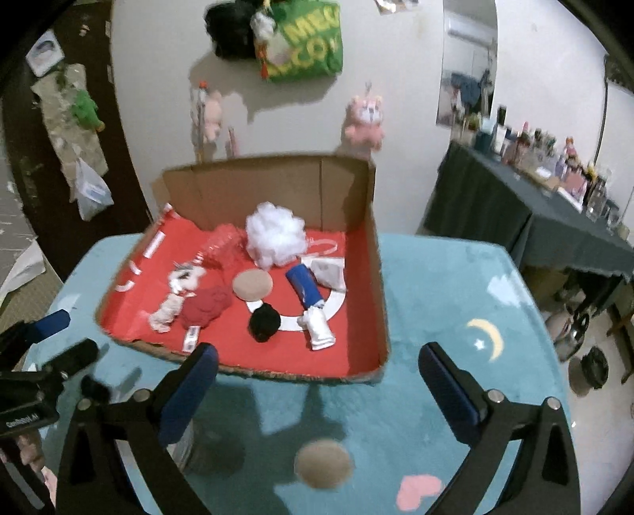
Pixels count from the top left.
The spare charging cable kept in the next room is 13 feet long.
[request] how much farther is the blue roll at pixel 303,287 compared to the black pom-pom at pixel 264,322
[reply] roughly 5 centimetres
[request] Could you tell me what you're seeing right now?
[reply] I see an open cardboard box of soft and small objects on a blue-covered table, with black grippers nearby, toys hanging on a white wall and a cluttered dark-draped table to the right.
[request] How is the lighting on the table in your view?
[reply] Bright enough, with soft shadows
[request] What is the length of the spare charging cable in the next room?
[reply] 13 feet
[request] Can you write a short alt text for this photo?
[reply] A shallow cardboard box with a red inside holds assorted small items on a blue table cover, with robot grippers in front.
